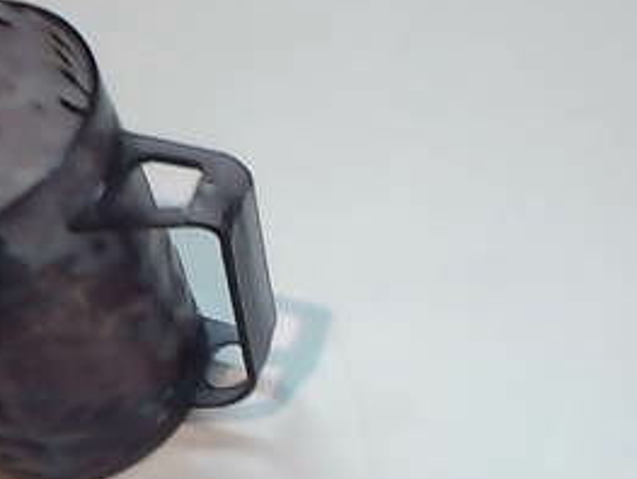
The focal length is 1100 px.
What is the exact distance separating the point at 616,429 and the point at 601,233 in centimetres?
6.1

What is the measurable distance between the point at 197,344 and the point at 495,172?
10.2 centimetres

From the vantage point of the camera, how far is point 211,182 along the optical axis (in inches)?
8.74

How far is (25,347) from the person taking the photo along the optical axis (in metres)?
0.232

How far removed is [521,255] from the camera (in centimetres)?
29.9

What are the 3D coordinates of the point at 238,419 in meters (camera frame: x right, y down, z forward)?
(-0.021, 0.047, 0.282)

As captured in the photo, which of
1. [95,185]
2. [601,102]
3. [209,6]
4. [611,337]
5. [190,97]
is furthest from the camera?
[209,6]

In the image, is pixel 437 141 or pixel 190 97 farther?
pixel 190 97

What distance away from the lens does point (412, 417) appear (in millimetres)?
273

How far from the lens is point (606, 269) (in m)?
0.291

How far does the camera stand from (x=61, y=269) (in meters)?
0.223

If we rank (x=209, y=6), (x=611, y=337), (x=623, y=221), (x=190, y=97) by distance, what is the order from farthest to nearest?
1. (x=209, y=6)
2. (x=190, y=97)
3. (x=623, y=221)
4. (x=611, y=337)

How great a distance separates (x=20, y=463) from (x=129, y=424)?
29 millimetres

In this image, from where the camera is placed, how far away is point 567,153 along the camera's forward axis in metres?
0.319

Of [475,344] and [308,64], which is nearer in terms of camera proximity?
[475,344]

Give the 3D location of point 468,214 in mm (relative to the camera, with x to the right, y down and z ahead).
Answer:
(42, -7, 312)

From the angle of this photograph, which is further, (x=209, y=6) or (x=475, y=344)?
(x=209, y=6)

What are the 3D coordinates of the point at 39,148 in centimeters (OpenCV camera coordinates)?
(-7.1, -2.3, 28.0)

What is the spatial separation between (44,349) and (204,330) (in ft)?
0.198

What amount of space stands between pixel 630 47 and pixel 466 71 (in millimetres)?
50

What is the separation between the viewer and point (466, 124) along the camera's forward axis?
1.096ft

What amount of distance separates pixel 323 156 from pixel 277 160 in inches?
0.56

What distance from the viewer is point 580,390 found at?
27.0 cm
